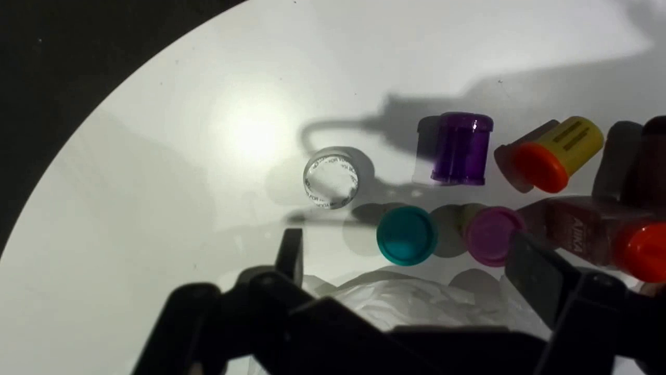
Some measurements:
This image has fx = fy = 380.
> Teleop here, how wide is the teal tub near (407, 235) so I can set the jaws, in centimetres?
About 4.9 cm, judging by the image.
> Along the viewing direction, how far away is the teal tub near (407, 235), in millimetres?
Approximately 320 mm.
